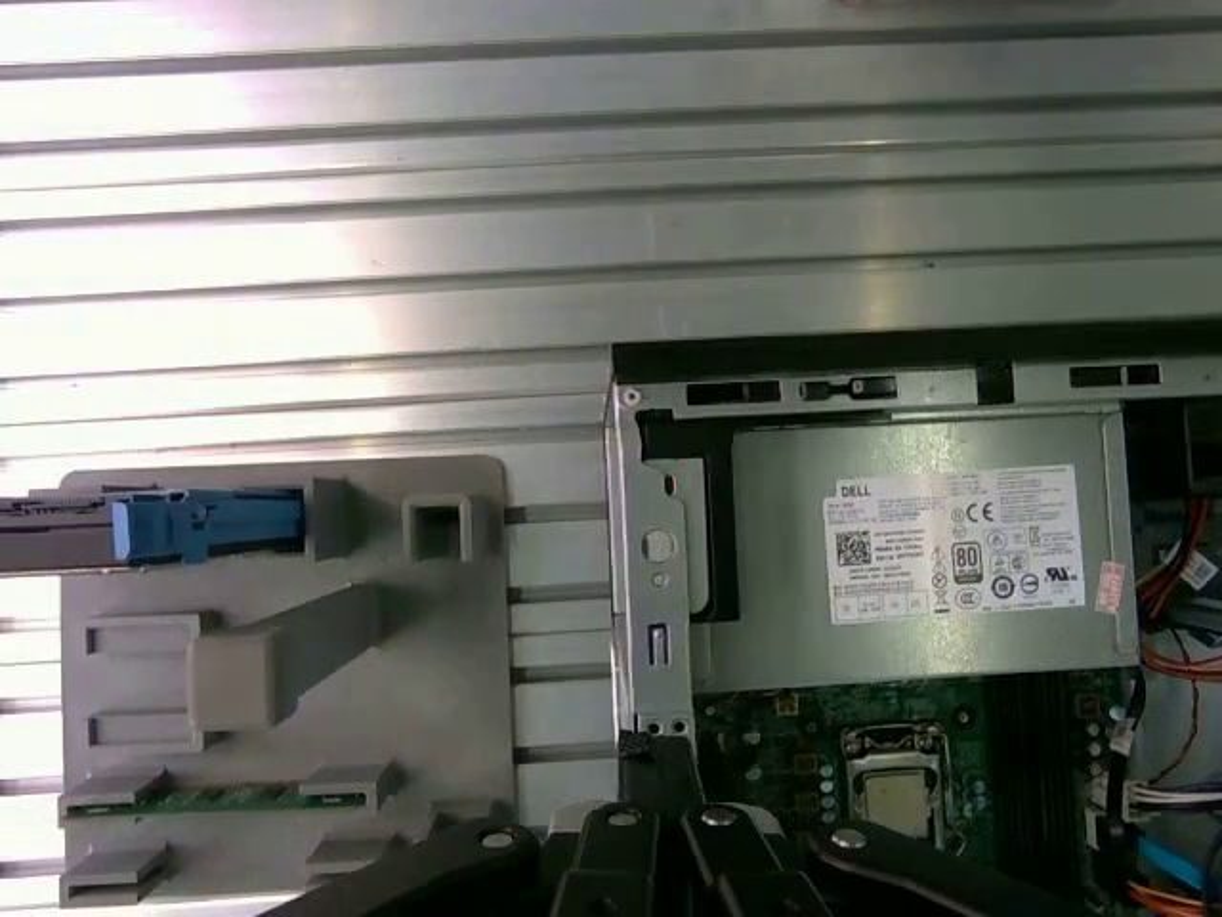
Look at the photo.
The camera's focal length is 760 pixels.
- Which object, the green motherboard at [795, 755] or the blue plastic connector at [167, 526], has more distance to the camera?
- The green motherboard
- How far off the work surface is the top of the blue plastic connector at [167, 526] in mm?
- Approx. 163 mm
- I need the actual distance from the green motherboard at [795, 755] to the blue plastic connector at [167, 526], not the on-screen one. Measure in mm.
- Approx. 282 mm
